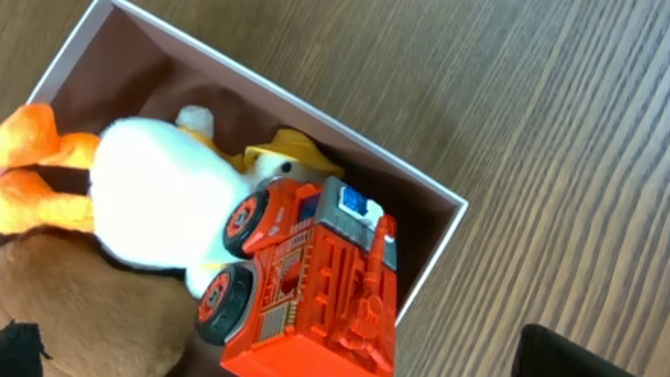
Question: If I drew a straight line from the point at (58, 174) to the point at (661, 256), how long would it be, in cm?
Answer: 32.4 centimeters

Question: How far from the camera would you say the point at (120, 248) is, in cm?
Answer: 23.0 centimeters

Question: Out of the point at (568, 164) and the point at (88, 154), which one is the farther away?
Answer: the point at (568, 164)

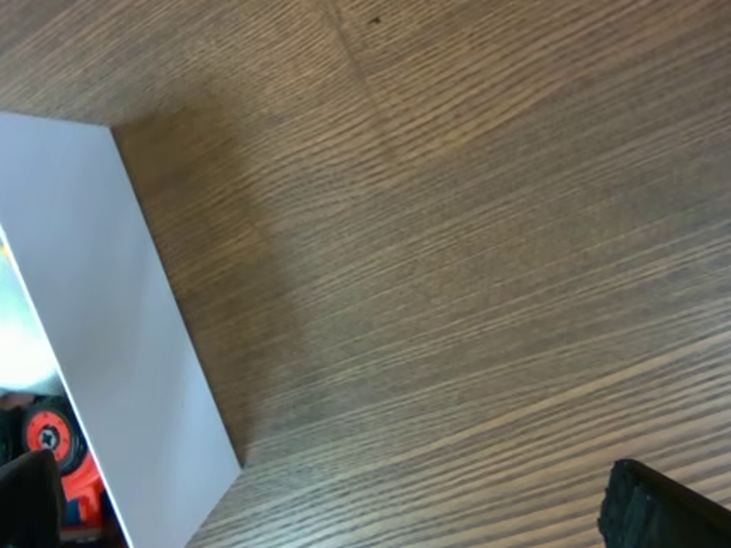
Question: If I drew a straight line from the point at (433, 93) to the point at (153, 206), how long would it be, in cm?
Answer: 14.8 centimeters

Question: How far from the camera would you say the point at (255, 166) is, in cm?
Answer: 26.3 centimeters

Question: Out of the point at (153, 206) and the point at (45, 427), which one is the farther away?
Answer: the point at (153, 206)

